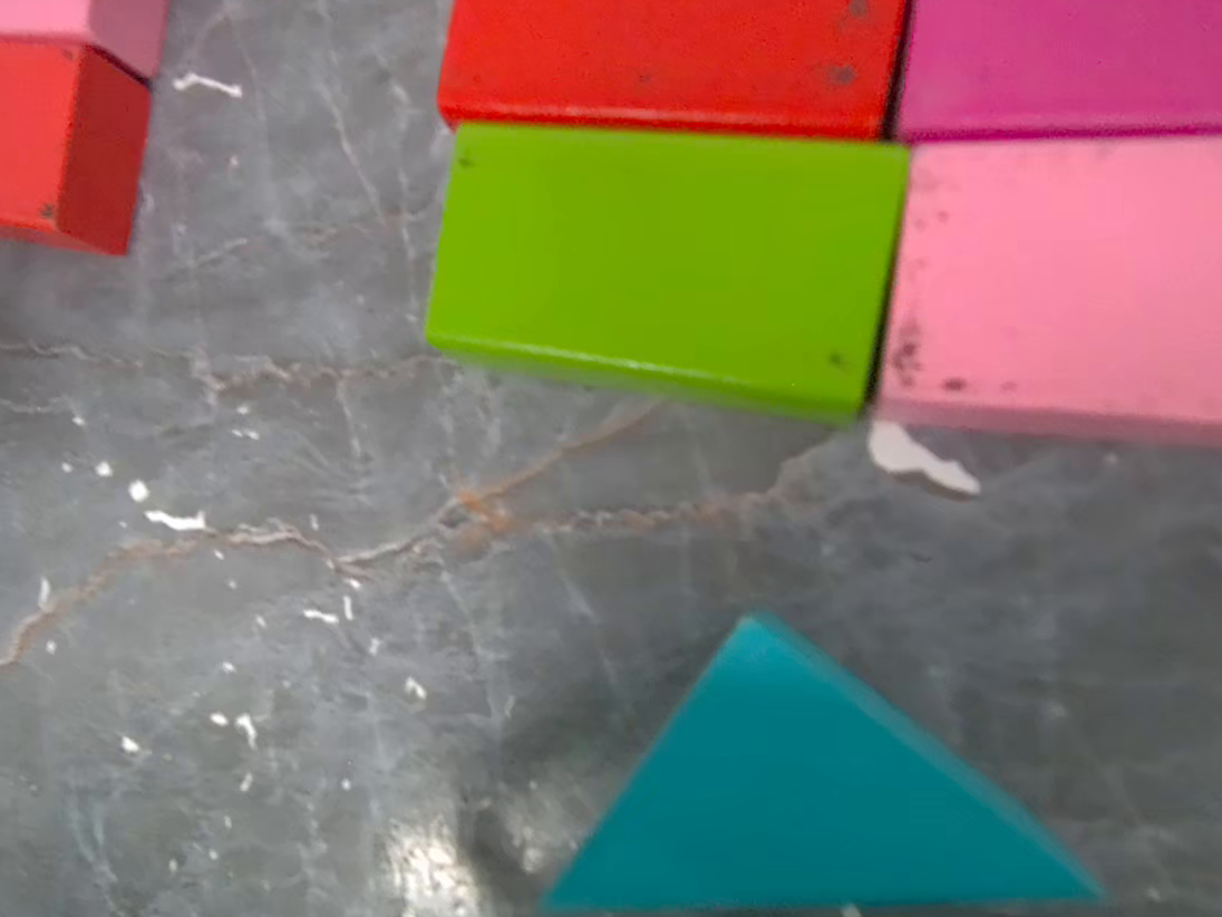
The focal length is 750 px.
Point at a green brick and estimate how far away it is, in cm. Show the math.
Pixel: (681, 267)
Edges: (445, 218), (888, 287)
Span in pixels = sqrt((888 - 445)**2 + (287 - 218)**2) = 448 px
True span ~ 6.0 cm
Distance = focal length * true span / span in pixels = 750 * 6.0 / 448 = 10.0 cm
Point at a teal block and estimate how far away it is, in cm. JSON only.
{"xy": [793, 797], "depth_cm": 7.9}
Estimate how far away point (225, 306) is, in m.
0.14
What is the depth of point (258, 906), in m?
0.13
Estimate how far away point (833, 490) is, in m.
0.10
